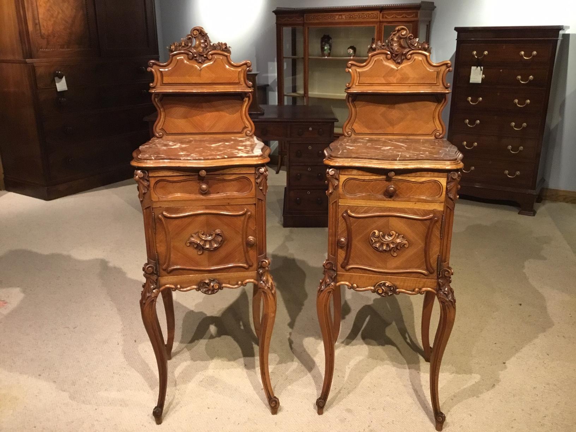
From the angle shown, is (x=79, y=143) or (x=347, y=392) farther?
(x=79, y=143)

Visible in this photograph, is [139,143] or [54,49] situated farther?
[139,143]

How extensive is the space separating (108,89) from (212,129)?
3463 millimetres

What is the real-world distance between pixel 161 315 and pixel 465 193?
119 inches

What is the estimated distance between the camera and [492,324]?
2.77 metres

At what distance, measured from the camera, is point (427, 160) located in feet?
5.97

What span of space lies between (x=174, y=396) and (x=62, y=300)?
1208mm

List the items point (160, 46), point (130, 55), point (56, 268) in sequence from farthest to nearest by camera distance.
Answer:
point (160, 46), point (130, 55), point (56, 268)

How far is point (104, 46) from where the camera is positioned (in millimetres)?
5191

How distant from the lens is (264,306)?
6.79ft

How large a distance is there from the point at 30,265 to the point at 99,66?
96.6 inches

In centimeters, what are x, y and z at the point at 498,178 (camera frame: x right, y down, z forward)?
(182, -33, 451)

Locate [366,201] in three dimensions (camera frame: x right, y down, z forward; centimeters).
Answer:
(28, -5, 189)

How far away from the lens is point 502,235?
13.0 ft

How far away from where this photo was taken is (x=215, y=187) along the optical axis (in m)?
1.90

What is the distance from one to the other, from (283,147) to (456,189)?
12.9ft

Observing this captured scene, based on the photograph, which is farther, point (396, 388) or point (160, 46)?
point (160, 46)

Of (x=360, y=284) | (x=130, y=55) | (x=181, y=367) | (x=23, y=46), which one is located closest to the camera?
(x=360, y=284)

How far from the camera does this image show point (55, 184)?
16.2 ft

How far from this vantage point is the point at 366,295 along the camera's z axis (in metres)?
3.10

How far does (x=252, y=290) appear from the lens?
3189 millimetres

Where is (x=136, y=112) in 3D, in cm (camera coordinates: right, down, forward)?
(-164, -113, 564)

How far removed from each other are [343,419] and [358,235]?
0.77 metres
